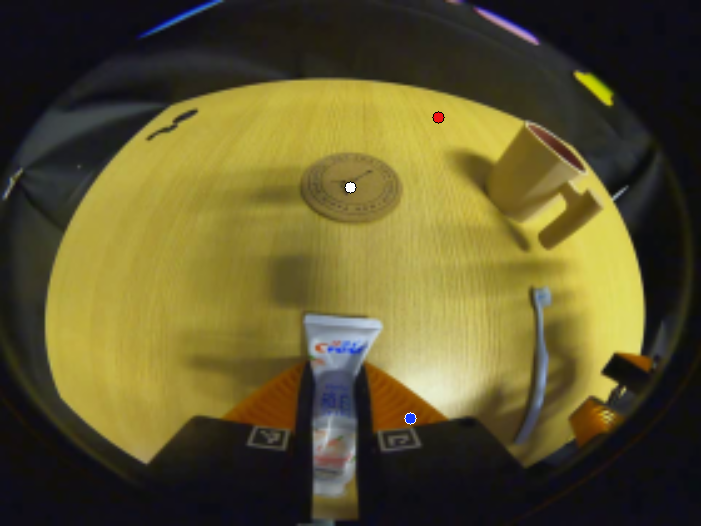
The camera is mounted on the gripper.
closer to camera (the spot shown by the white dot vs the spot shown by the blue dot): the spot shown by the blue dot
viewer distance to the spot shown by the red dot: 27.3 centimetres
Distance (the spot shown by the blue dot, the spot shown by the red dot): 39.6 centimetres
